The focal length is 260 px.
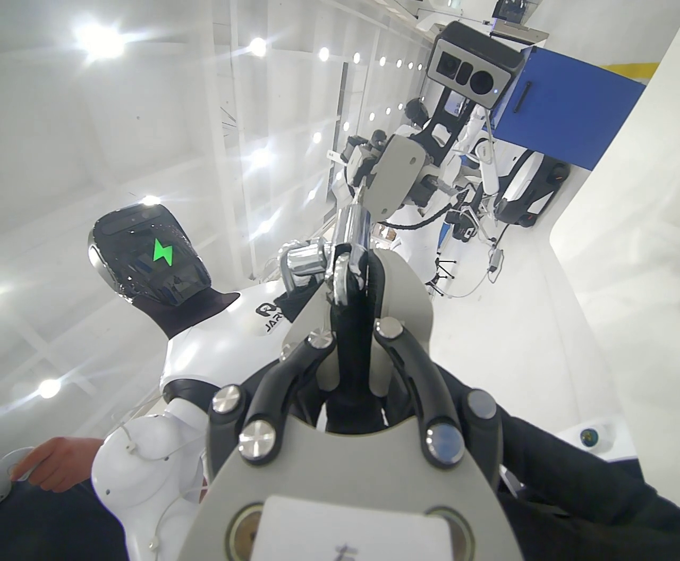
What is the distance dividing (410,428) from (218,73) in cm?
459.0

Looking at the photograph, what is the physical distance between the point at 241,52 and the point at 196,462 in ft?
15.511

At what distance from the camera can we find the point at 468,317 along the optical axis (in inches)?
112.59

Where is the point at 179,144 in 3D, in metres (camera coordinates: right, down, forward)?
(-2.241, -1.689, 3.262)

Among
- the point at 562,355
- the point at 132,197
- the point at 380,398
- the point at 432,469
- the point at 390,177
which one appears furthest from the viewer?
the point at 132,197

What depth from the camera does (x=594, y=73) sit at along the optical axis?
1.030 m

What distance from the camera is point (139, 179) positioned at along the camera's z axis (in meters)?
3.038

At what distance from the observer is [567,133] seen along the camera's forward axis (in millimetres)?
1216

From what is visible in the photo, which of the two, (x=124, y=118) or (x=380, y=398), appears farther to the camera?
(x=124, y=118)

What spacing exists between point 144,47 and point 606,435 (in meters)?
4.557

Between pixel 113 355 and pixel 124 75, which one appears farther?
pixel 113 355

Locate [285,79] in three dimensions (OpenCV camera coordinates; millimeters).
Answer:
(-1014, -3208, 4141)

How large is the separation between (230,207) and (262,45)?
248.3cm

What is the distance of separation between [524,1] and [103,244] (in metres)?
7.192

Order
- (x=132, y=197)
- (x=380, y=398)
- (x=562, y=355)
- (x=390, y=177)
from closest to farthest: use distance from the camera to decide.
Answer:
(x=380, y=398) < (x=390, y=177) < (x=562, y=355) < (x=132, y=197)

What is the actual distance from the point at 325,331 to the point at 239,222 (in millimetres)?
4887

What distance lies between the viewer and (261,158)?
4.393m

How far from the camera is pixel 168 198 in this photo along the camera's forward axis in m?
3.397

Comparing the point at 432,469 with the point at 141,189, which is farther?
the point at 141,189

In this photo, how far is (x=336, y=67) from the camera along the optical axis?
491.4 centimetres

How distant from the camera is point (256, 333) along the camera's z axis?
1.413 feet

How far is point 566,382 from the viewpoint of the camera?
1.231 m

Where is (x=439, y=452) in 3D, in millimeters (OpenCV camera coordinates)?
(20, 40, 53)
